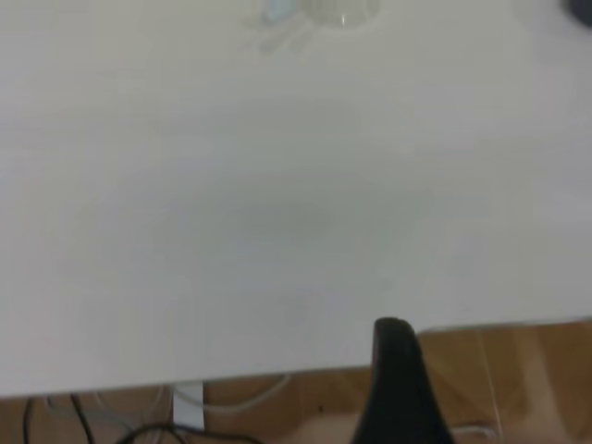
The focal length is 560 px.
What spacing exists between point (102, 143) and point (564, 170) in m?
0.421

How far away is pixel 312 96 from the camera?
54.1cm

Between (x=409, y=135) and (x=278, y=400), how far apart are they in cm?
99.5

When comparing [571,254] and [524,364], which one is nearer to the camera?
[571,254]

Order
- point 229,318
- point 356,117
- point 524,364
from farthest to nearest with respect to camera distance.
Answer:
1. point 524,364
2. point 356,117
3. point 229,318

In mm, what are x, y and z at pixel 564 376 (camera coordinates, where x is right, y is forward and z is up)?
(606, 1324, -341)

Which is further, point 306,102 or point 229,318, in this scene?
point 306,102

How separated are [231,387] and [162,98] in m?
0.989

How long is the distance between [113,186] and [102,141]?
47 millimetres

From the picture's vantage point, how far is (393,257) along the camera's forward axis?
19.26 inches

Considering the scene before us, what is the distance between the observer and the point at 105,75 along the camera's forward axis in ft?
1.785

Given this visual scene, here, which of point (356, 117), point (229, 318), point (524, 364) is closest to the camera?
point (229, 318)

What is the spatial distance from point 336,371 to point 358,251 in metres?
0.103

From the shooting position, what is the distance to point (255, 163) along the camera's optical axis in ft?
1.696

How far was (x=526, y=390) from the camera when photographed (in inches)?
51.82

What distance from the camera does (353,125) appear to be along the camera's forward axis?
0.532 m

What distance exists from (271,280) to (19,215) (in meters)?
0.226

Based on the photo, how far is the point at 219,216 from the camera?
0.499 metres

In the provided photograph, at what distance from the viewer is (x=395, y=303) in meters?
0.476

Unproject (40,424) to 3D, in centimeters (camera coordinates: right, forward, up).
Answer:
(-63.9, 139.6, -47.8)

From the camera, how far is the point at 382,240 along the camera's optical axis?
495 mm

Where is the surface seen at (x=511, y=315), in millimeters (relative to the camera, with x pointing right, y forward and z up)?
(173, 475, -73)
